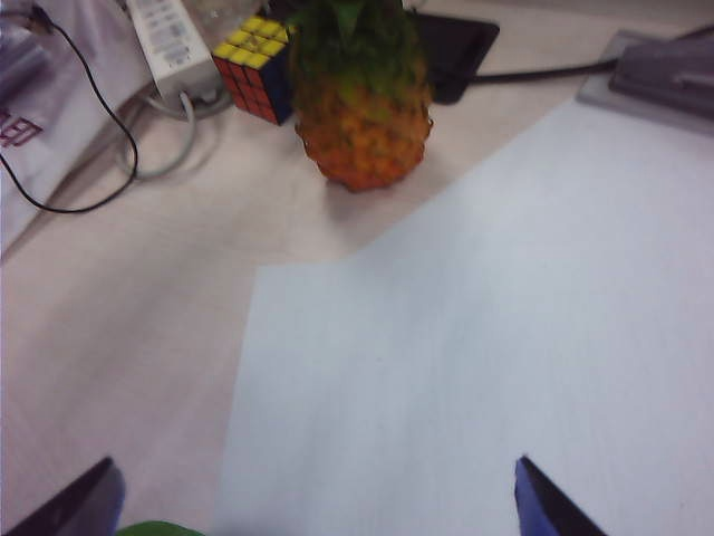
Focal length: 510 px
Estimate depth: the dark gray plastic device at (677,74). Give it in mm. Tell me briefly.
369 millimetres or so.
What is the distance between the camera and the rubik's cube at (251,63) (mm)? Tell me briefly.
I'd estimate 416 millimetres.
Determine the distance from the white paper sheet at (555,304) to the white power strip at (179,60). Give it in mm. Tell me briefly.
It comes to 382 millimetres.
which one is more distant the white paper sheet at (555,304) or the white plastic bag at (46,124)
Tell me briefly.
The white plastic bag is farther.
